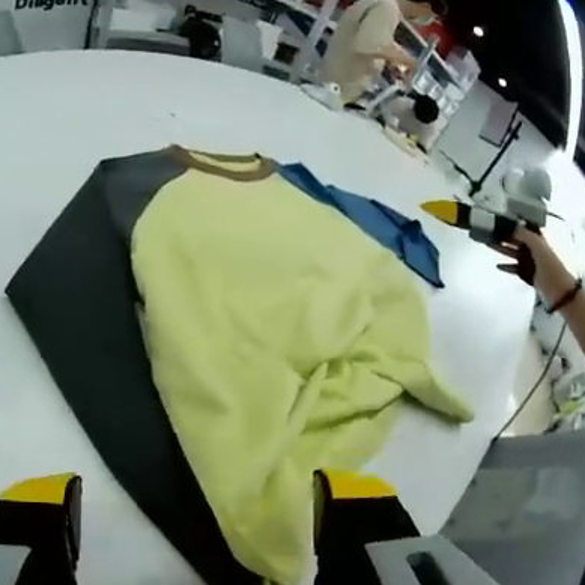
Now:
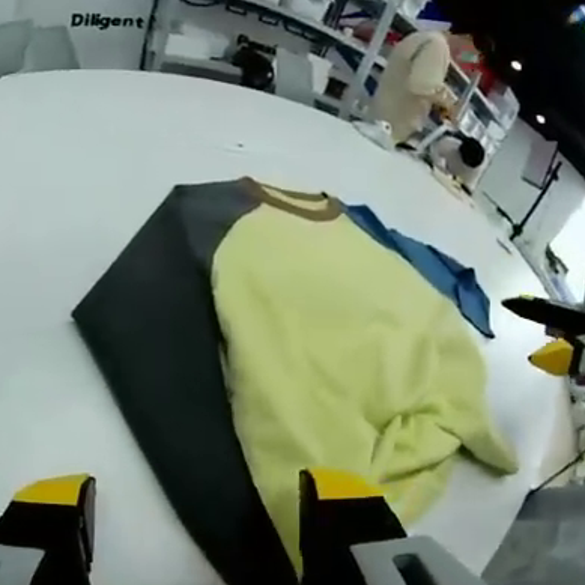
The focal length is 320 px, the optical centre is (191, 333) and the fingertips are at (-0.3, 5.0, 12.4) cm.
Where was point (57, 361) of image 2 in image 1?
out of view
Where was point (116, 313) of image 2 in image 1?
[45, 285]
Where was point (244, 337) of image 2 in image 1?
[160, 296]
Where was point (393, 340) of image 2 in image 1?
[323, 292]
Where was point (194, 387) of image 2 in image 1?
[112, 346]
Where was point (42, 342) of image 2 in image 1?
out of view
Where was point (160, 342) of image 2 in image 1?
[81, 307]
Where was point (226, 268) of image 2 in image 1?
[145, 234]
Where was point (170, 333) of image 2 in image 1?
[91, 298]
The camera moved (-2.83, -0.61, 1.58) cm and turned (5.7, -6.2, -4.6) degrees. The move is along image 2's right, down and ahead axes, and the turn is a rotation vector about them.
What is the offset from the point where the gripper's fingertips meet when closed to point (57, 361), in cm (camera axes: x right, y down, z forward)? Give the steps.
In image 1: out of view, so can't triangulate
Depth by eye ≈ 16.6 cm
Right of the camera ≈ -7.4 cm
Down from the camera ≈ 1.6 cm
Offset = (right, down, depth) - fingertips = (-7.4, 1.6, 16.6) - (-0.3, 5.0, 12.4) = (-7.1, -3.4, 4.2) cm
Would the fingertips close on that exact spot? no
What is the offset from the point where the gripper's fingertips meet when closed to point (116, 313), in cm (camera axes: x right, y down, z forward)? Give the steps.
In image 1: (45, 285)
Lens distortion: too large to triangulate
Depth by eye ≈ 18.6 cm
Right of the camera = (x - centre x) * depth / focal length = (116 - 191) * 18.6 / 320 = -4.4 cm
Down from the camera = (y - centre y) * depth / focal length = (313 - 333) * 18.6 / 320 = -1.2 cm
Offset = (right, down, depth) - fingertips = (-4.4, -1.2, 18.6) - (-0.3, 5.0, 12.4) = (-4.1, -6.2, 6.2) cm
Would the fingertips close on that exact spot? no
